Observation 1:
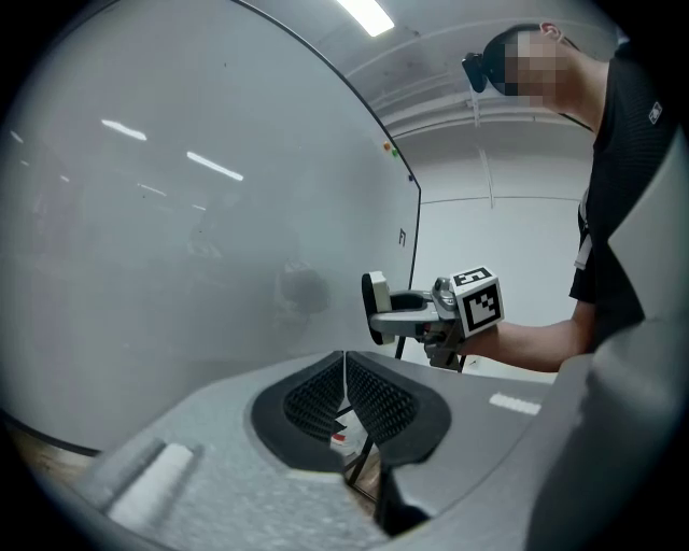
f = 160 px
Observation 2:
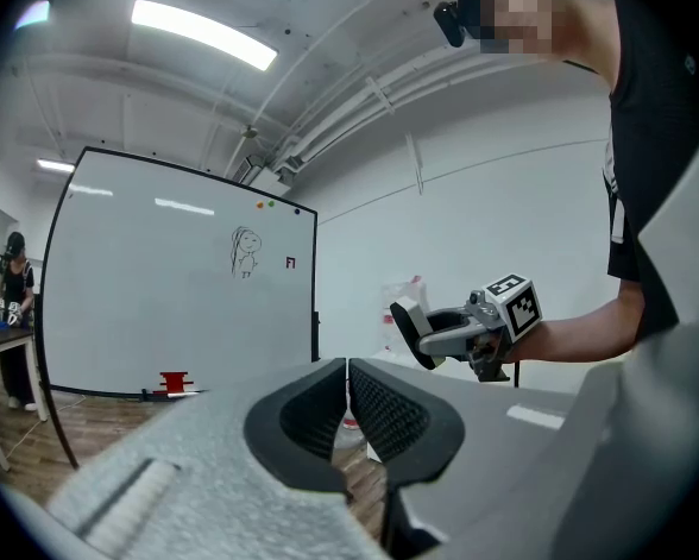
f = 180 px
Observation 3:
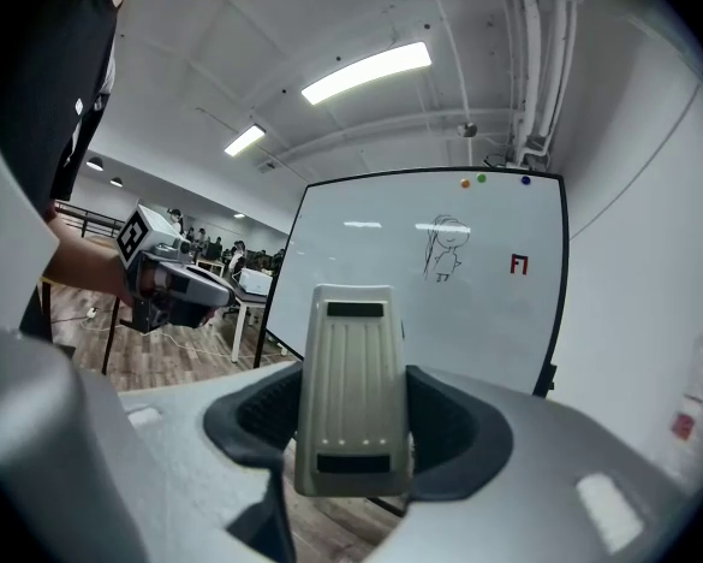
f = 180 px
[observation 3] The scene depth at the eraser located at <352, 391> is eight centimetres.
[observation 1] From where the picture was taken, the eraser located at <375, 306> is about twenty-three centimetres away.
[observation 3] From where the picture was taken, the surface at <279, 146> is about three hundred twelve centimetres away.
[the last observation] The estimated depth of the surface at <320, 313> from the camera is ten centimetres.
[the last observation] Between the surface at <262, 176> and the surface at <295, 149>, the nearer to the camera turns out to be the surface at <295, 149>.
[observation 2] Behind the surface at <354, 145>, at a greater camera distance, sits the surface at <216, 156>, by forty-four centimetres.
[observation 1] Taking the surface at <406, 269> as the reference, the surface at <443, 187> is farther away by sixty-nine centimetres.
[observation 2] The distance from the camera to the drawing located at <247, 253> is seventy-one centimetres.
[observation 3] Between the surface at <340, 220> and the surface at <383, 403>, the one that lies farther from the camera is the surface at <340, 220>.
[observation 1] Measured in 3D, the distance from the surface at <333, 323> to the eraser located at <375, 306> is thirteen centimetres.
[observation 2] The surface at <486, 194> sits ninety-eight centimetres from the camera.
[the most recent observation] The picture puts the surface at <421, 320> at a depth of fifty-three centimetres.
